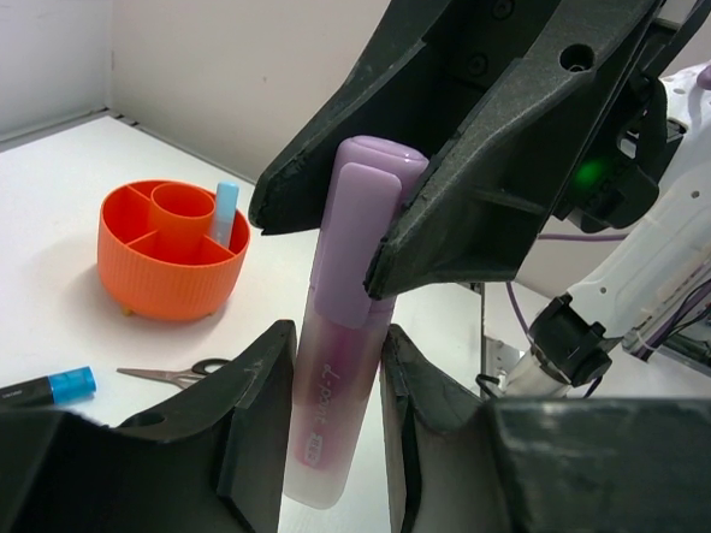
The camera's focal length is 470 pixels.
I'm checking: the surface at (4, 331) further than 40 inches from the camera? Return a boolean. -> False
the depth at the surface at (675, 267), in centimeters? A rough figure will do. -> About 44 centimeters
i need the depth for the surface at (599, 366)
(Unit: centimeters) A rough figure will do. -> About 48 centimeters
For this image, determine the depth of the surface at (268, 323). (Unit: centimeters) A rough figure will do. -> About 55 centimeters
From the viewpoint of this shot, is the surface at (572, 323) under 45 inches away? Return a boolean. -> True
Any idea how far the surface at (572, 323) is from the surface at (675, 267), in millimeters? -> About 109 millimeters
